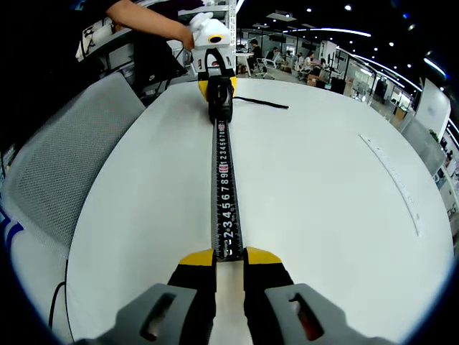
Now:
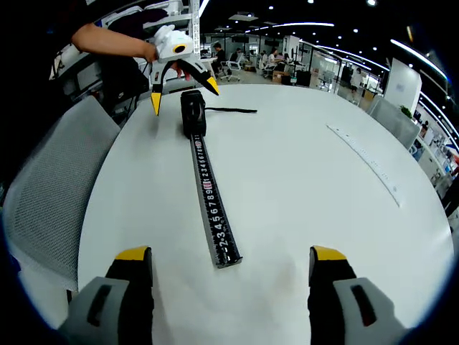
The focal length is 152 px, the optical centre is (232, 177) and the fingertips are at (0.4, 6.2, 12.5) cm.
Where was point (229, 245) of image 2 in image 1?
[234, 238]
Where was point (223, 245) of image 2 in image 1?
[227, 236]
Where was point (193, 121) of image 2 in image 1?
[218, 105]
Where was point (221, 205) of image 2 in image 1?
[235, 191]
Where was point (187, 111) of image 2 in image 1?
[214, 94]
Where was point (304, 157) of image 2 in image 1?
[332, 163]
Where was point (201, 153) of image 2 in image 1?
[222, 135]
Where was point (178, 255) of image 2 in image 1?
[178, 239]
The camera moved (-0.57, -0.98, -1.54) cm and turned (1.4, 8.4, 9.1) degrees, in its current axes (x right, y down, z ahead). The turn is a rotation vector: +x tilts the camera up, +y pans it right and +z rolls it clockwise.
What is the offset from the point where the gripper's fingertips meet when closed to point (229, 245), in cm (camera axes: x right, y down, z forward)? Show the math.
Match in image 1: (234, 238)
Lens distortion: small
Without the rotation = (234, 238) rotated by (-1.4, -8.4, -9.1) degrees = (222, 243)
Shift in x = 222 - 229 = -7 px, too small to triangulate
Estimated depth ≈ 13.7 cm
Right of the camera ≈ -0.3 cm
Down from the camera ≈ 6.5 cm
From the fingertips = (right, down, depth) - fingertips = (-0.3, 6.5, 13.7) - (0.4, 6.2, 12.5) = (-0.7, 0.3, 1.2) cm
Between the fingers? maybe
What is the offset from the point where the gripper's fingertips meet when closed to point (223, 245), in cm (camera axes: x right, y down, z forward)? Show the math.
Match in image 1: (227, 236)
Lens distortion: too large to triangulate
Estimated depth ≈ 13.6 cm
Right of the camera ≈ -0.9 cm
Down from the camera ≈ 6.5 cm
From the fingertips = (right, down, depth) - fingertips = (-0.9, 6.5, 13.6) - (0.4, 6.2, 12.5) = (-1.3, 0.3, 1.1) cm
Between the fingers? maybe
